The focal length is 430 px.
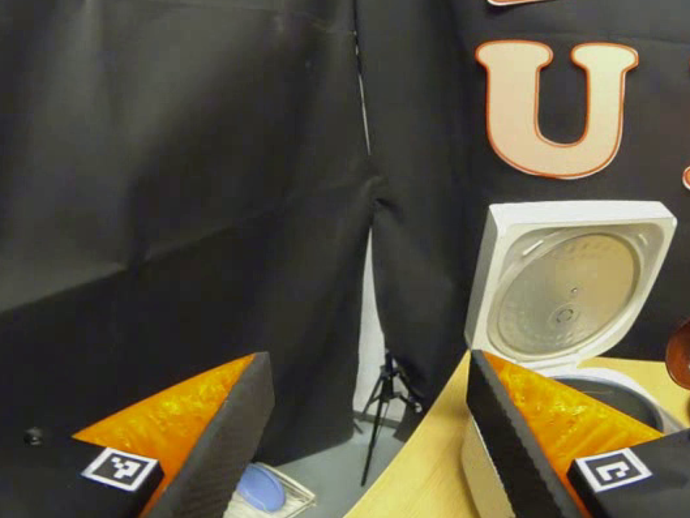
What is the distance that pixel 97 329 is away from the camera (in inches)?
18.56

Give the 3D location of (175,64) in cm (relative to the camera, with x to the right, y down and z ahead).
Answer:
(-24.6, -29.8, 49.1)

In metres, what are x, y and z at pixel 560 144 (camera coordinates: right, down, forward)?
(0.432, -0.247, 0.724)

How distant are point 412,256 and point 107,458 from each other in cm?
97.9

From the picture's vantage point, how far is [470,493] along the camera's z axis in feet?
1.53

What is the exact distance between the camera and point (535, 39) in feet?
2.19

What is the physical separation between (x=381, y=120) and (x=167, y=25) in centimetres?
56.8

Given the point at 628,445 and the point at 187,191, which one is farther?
the point at 187,191

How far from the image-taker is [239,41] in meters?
0.57

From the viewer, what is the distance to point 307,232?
815mm

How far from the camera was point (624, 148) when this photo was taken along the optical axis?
64.4cm

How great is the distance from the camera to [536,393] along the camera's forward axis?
117 millimetres

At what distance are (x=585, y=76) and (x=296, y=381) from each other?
96.1cm

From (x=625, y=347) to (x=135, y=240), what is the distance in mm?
958

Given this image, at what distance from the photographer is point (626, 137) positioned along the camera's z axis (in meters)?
0.64

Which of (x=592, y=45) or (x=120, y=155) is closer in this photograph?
(x=120, y=155)

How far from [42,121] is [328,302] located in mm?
693

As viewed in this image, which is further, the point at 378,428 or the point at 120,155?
the point at 378,428

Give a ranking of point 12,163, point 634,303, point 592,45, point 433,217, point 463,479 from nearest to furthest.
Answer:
point 12,163 < point 634,303 < point 463,479 < point 592,45 < point 433,217

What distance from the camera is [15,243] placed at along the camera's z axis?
362 mm

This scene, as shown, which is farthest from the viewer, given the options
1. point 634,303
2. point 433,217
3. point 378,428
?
point 378,428

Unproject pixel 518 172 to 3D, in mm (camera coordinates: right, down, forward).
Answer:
(365, -196, 801)

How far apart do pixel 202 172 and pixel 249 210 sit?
4.75 inches
